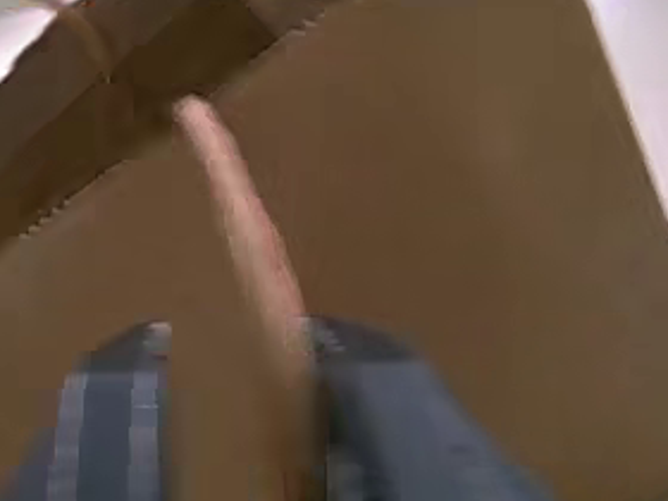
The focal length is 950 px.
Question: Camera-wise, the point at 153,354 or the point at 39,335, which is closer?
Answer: the point at 153,354

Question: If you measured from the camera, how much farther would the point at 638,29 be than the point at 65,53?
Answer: around 101 mm

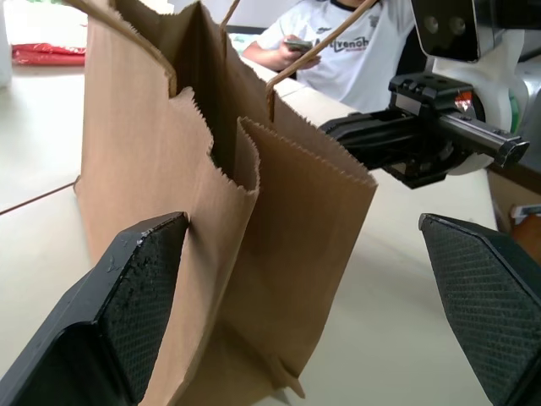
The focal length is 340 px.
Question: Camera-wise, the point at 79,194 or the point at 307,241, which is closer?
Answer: the point at 307,241

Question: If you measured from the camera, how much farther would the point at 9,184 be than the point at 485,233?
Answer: around 172 mm

